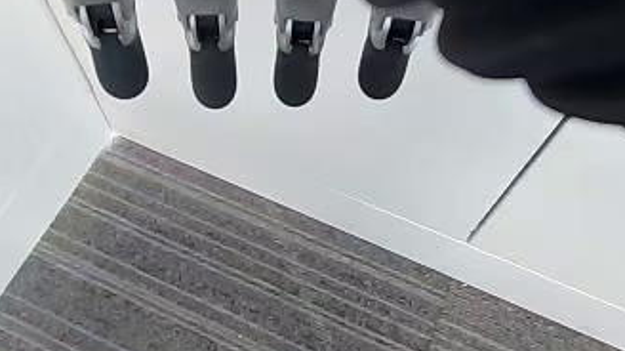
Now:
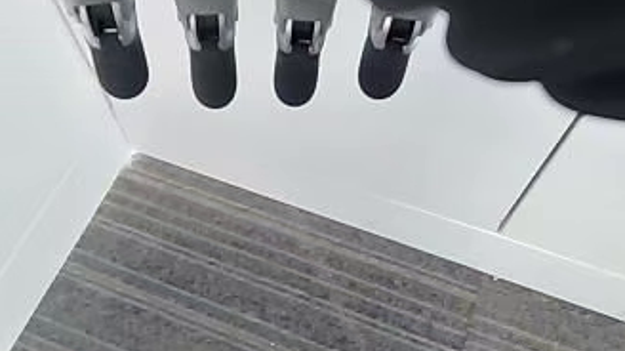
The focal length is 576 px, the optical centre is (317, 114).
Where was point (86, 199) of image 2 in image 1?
[65, 181]
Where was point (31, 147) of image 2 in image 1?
[8, 130]
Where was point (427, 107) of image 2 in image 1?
[404, 120]
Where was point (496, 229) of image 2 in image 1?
[466, 238]
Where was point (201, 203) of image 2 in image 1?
[178, 191]
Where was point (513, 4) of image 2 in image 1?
on the gripper
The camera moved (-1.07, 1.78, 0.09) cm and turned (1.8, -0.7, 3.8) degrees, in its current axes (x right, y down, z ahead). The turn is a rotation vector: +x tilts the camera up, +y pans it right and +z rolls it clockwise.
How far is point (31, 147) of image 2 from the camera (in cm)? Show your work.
Match in image 1: (8, 130)
Lens distortion: small
Corrected for the turn = (8, 130) rotated by (-1.8, 0.7, -3.8) degrees = (19, 168)
Disparity in y = 168 - 147 = 21 px
Pixels from centre = 168 - 114 = 54 px
Depth = (focal length * move down - pixels from centre * move ahead) / disparity = (576 * 1.78 - 54 * 0.09) / 21 = (1025.28 - 4.86) / 21 = 1020.42 / 21 = 48.6 cm
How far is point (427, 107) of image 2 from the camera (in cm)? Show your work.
Match in image 1: (404, 120)
Lens distortion: small
Corrected for the turn = (404, 120) rotated by (-1.8, 0.7, -3.8) degrees = (412, 132)
Disparity in y = 132 - 107 = 25 px
Pixels from centre = 132 - 114 = 18 px
Depth = (focal length * move down - pixels from centre * move ahead) / disparity = (576 * 1.78 - 18 * 0.09) / 25 = (1025.28 - 1.62) / 25 = 1023.66 / 25 = 40.9 cm
